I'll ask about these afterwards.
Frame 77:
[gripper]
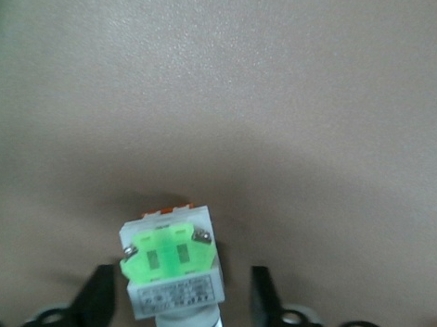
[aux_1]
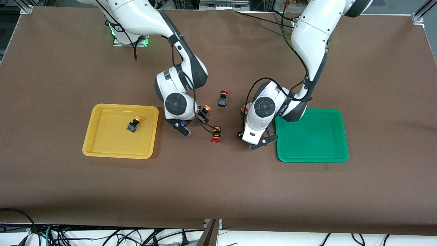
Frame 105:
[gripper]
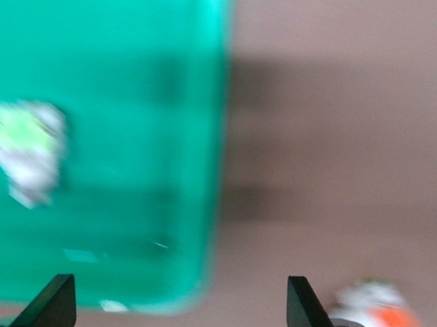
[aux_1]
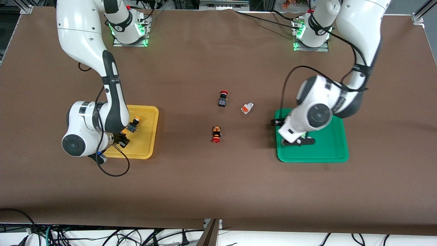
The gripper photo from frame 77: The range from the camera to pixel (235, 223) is 168 millimetres.
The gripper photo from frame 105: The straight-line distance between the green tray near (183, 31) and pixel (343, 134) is 126 millimetres.
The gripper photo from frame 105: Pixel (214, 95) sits 208 millimetres from the camera.
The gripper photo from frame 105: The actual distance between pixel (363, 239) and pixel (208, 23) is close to 198 millimetres.
